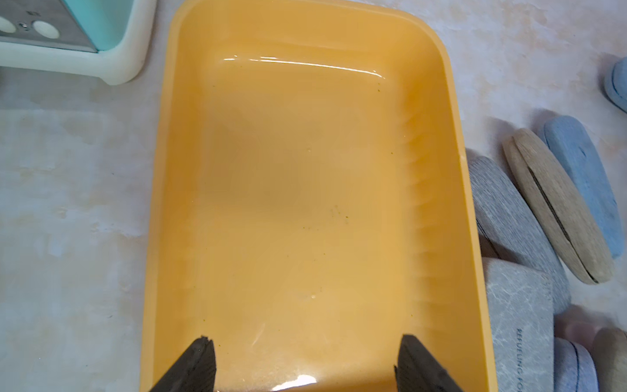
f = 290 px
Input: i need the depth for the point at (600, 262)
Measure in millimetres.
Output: The depth is 296 millimetres.
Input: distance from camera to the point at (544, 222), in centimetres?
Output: It's about 30.8 centimetres away.
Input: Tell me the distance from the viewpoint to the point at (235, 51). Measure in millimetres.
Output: That's 281 millimetres.
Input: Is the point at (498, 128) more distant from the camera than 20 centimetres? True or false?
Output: true
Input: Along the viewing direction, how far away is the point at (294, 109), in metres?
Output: Looks like 0.297 metres.
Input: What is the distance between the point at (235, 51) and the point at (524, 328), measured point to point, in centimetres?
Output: About 34.3 centimetres.
